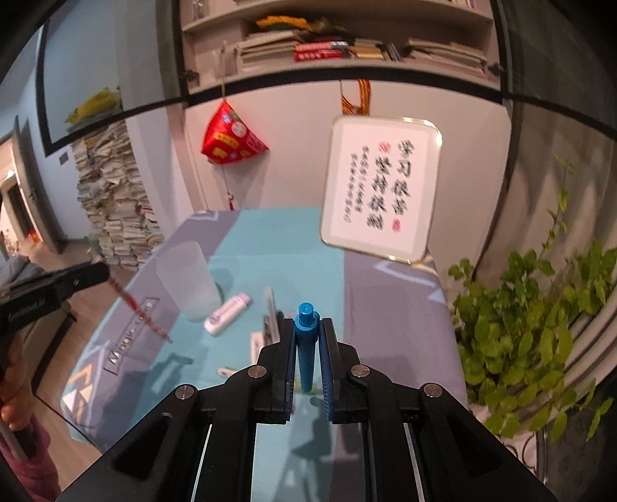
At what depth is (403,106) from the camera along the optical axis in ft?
1.675

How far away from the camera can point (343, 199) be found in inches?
15.90

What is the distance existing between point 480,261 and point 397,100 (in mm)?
727

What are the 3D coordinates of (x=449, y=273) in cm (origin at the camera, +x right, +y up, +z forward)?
(39.5, -2.8, 57.1)

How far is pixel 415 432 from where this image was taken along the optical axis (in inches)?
2.27

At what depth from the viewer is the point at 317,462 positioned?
17.1 centimetres

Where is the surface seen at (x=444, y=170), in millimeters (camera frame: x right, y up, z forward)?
(423, 286, 598)

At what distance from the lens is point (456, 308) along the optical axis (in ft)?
1.824

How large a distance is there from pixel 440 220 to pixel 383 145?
0.489m

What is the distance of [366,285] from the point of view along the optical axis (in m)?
0.352

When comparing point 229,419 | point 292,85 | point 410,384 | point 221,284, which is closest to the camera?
point 229,419

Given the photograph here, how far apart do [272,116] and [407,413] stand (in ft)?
2.399

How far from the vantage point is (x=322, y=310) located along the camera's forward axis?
32.5cm

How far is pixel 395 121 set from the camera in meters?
0.329

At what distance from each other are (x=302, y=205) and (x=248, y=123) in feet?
1.075

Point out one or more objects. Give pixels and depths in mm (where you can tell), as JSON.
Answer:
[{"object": "framed calligraphy board", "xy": [381, 189], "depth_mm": 370}, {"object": "frosted cup", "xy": [189, 285], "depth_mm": 285}, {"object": "green plant", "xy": [520, 328]}, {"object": "red pen", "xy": [141, 314]}, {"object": "blue pen", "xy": [306, 347], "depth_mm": 121}]

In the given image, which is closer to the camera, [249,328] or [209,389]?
[209,389]

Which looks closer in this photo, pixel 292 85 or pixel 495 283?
pixel 292 85
